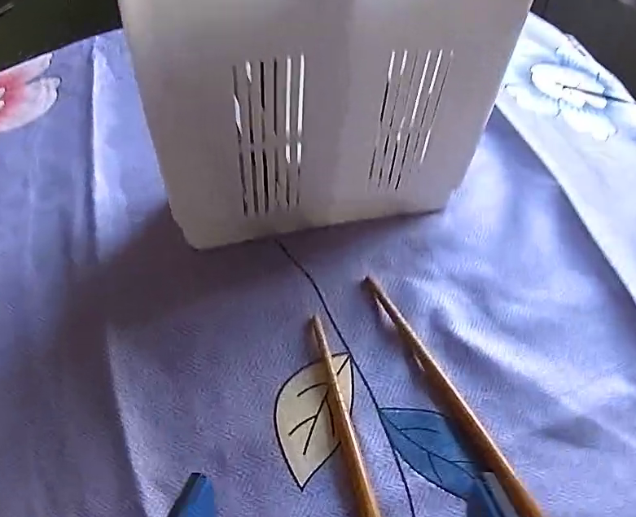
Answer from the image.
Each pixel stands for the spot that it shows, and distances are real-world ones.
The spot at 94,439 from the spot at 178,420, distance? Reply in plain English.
The distance from the spot at 94,439 to the spot at 178,420 is 3.5 centimetres.

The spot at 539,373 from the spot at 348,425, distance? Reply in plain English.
The distance from the spot at 539,373 to the spot at 348,425 is 8.7 centimetres.

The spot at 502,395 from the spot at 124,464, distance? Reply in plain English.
The distance from the spot at 502,395 to the spot at 124,464 is 15.2 centimetres.

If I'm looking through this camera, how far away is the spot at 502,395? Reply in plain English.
The distance between the lens and the spot at 502,395 is 18.9 centimetres.

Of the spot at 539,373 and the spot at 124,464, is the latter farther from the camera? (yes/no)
no

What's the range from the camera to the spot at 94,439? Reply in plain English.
The camera sees the spot at 94,439 at a depth of 17.1 centimetres.

